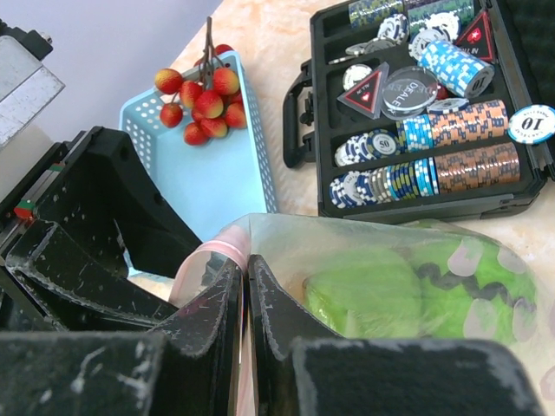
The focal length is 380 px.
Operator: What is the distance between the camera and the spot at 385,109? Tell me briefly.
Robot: Roughly 43.3 cm from the viewpoint.
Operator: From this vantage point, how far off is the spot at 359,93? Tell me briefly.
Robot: It's 46.1 cm away.
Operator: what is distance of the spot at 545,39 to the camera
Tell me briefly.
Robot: 39.4 cm or so.
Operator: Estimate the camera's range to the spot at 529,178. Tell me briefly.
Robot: I'd say 35.4 cm.
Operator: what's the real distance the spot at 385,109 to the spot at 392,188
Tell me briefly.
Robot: It comes to 10.4 cm.
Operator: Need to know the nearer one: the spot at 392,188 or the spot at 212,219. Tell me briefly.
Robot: The spot at 392,188 is closer to the camera.
